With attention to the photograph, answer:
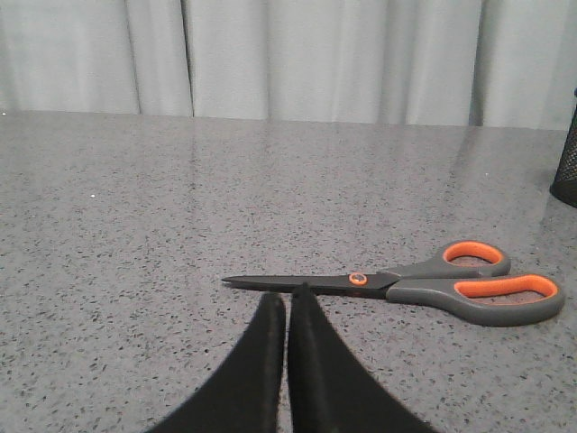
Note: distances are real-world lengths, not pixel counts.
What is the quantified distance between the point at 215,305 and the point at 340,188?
199 mm

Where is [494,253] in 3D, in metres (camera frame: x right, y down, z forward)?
(0.139, 0.037, 0.303)

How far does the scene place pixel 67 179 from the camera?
406 mm

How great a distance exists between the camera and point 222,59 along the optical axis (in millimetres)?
573

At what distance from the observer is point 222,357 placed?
0.21 metres

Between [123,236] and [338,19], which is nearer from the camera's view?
[123,236]

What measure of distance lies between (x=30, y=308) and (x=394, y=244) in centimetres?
23.3

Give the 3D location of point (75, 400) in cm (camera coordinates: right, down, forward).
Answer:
(-9.1, 8.6, 19.1)

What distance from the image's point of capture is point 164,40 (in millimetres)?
551

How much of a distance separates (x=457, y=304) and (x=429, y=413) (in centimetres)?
7.5

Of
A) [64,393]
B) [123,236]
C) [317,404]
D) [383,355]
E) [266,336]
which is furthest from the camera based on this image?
[123,236]

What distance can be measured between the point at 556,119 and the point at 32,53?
710 millimetres

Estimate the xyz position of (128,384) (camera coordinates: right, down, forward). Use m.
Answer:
(-0.071, 0.083, 0.199)

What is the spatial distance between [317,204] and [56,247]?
0.656ft

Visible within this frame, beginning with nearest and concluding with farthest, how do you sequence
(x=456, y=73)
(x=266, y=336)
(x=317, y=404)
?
(x=317, y=404), (x=266, y=336), (x=456, y=73)

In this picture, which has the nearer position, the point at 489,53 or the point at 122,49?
the point at 122,49

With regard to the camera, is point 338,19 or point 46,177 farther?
point 338,19

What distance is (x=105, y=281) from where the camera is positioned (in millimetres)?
266

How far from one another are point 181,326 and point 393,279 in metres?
0.13

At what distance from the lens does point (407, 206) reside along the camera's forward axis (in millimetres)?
386

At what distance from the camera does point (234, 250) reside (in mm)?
306

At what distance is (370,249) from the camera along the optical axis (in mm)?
317

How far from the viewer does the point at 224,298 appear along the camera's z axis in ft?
0.84
